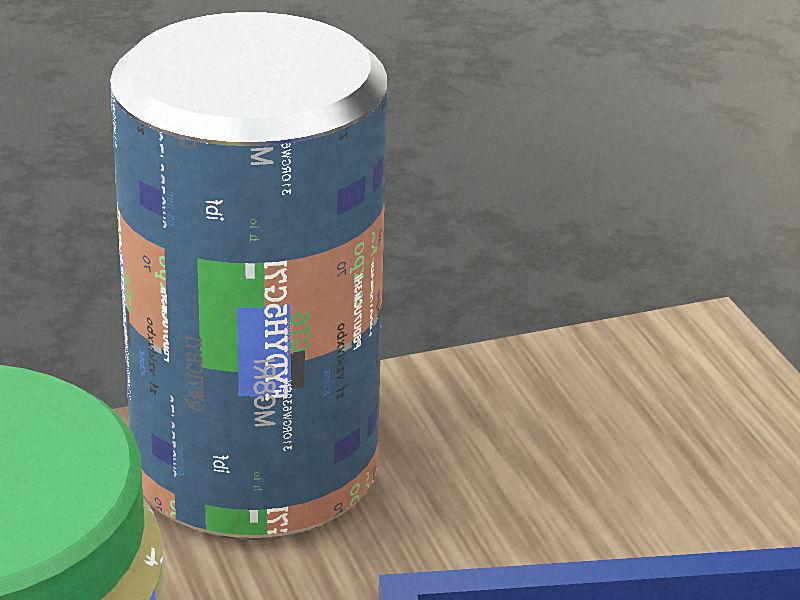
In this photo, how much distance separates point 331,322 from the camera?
0.49 meters

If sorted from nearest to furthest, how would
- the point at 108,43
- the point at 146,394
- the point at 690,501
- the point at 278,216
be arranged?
the point at 278,216
the point at 146,394
the point at 690,501
the point at 108,43

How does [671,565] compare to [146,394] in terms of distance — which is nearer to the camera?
[671,565]

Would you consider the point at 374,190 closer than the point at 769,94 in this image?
Yes

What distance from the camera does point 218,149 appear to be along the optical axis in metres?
0.45

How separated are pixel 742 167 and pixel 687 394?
0.15 meters

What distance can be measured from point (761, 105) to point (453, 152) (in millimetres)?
123

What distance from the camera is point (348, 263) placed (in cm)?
48.1

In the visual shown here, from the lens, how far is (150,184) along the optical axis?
466 mm

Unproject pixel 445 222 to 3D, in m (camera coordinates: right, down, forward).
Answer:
(0.015, -0.026, 0.662)

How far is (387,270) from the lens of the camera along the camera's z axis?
635mm

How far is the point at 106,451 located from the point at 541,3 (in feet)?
1.66

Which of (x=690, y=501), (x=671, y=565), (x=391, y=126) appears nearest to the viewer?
(x=671, y=565)

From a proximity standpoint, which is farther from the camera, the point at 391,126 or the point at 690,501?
the point at 391,126

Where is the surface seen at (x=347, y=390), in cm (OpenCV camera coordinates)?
(-1.3, 2.3, 50.1)

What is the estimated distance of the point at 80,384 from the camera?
1.893ft

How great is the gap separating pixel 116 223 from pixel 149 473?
15.8cm

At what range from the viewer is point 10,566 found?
1.036 ft

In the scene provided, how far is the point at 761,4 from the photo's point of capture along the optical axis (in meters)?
0.82

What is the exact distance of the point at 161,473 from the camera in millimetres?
512

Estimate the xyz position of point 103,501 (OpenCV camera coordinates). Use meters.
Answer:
(-0.049, 0.033, 0.330)

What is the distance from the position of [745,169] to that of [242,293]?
279 mm

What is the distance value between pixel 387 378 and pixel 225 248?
12.6 centimetres
